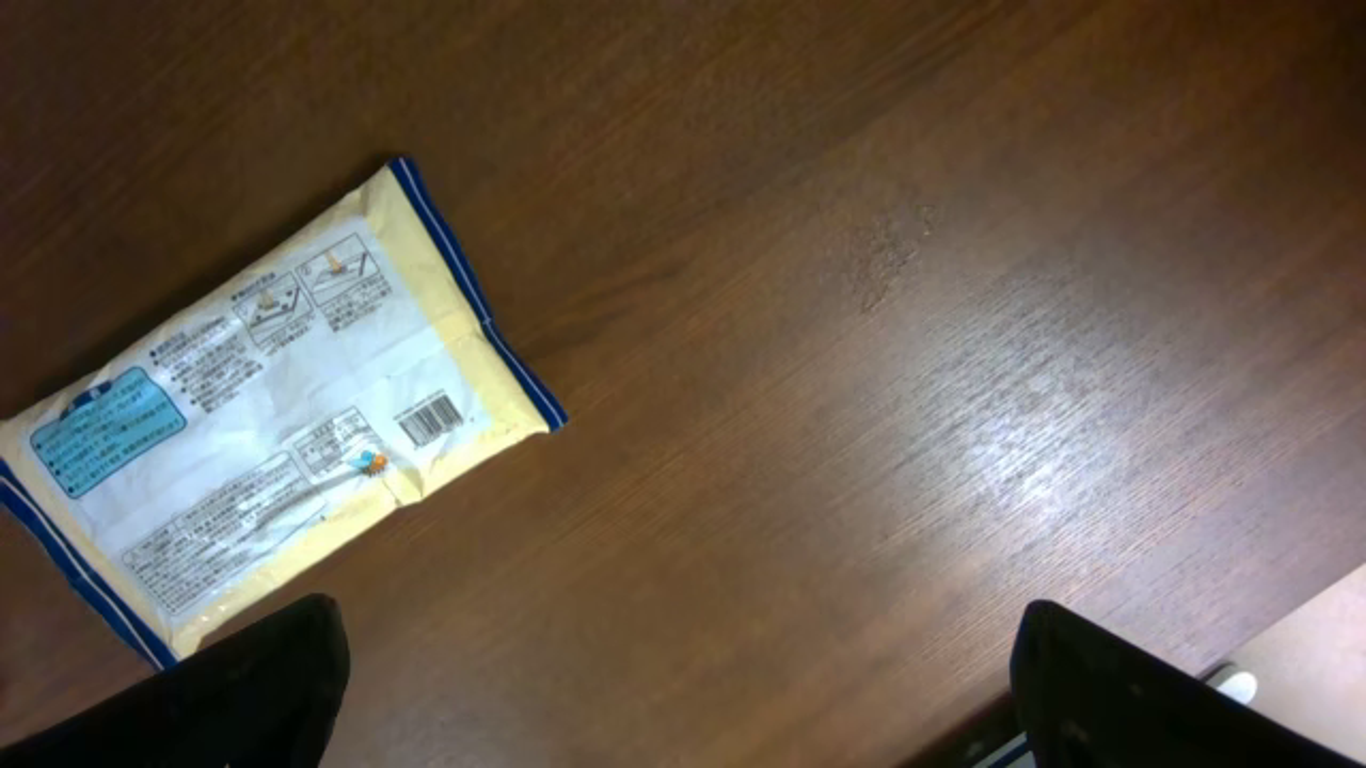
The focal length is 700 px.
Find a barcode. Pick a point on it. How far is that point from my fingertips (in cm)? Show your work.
Where the fingertips would meet: pixel (675, 636), depth ~ 9.5 cm
Barcode: pixel (434, 419), depth ~ 31.0 cm
Forward = object depth - fingertip depth = 31.0 - 9.5 = 21.5 cm
Right of the fingertips ~ -10.8 cm
Down from the fingertips ~ -1.8 cm
Total distance = sqrt(forward**2 + right**2 + down**2) = sqrt(21.5**2 + (-10.8)**2 + (-1.8)**2) = 24.1 cm
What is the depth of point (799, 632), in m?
0.379
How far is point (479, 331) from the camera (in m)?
0.309
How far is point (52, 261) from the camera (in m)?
0.311
